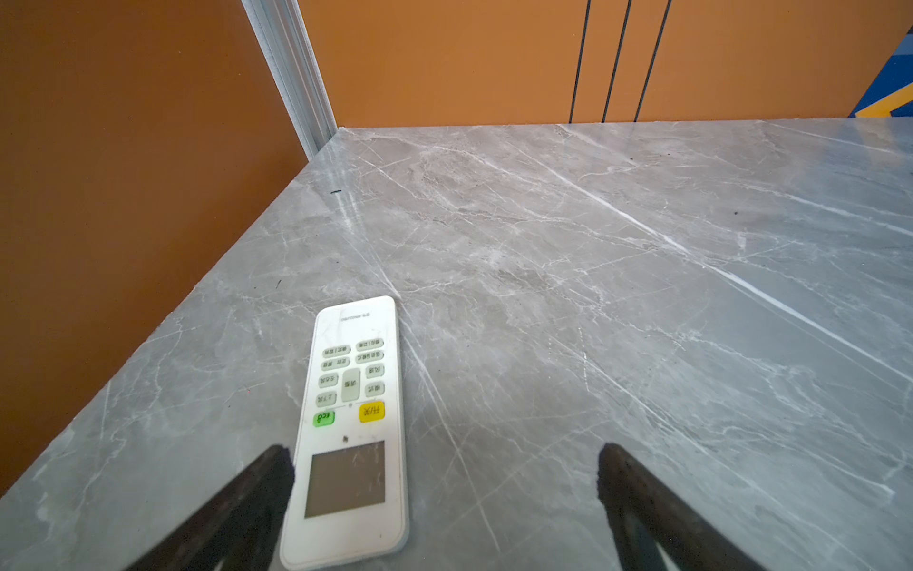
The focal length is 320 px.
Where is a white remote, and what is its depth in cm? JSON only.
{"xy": [347, 514], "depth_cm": 14.1}
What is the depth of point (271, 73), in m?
0.376
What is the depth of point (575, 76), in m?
0.364
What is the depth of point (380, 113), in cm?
44.2
